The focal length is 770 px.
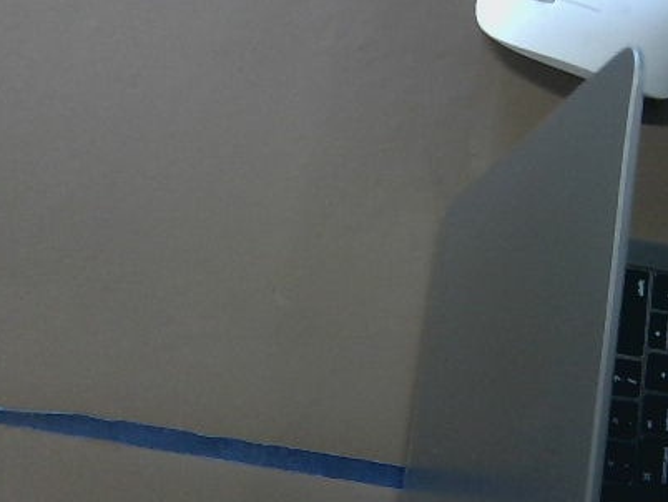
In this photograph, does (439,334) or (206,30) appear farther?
(206,30)

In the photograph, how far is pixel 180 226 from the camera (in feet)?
1.15

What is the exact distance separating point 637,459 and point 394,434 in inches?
4.22

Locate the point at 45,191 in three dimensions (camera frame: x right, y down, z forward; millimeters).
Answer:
(-124, -26, 347)

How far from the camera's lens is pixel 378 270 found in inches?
13.94

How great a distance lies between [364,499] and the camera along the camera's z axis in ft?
1.12

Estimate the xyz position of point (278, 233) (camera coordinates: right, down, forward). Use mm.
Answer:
(-25, -8, 353)

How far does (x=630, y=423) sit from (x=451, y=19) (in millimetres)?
207

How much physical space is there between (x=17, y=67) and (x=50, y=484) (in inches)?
7.07

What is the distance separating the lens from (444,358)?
0.30 metres

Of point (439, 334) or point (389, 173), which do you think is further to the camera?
point (389, 173)

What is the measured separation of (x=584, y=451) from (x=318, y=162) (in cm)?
22.0

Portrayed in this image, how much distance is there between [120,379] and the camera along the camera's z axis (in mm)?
341

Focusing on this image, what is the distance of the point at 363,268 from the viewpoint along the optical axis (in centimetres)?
35.4

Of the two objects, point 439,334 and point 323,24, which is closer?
point 439,334

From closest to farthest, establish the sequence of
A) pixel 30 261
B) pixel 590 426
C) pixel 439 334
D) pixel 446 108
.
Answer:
pixel 590 426 < pixel 439 334 < pixel 30 261 < pixel 446 108

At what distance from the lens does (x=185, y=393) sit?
0.34m

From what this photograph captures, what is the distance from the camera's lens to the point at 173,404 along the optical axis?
1.120ft

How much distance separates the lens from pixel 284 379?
1.134 feet

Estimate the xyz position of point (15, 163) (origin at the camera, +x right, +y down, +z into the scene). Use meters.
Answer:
(-0.137, -0.038, 0.348)

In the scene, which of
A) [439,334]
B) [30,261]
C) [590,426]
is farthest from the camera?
[30,261]

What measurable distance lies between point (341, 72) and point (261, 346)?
0.13m

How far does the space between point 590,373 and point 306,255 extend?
19.9 cm
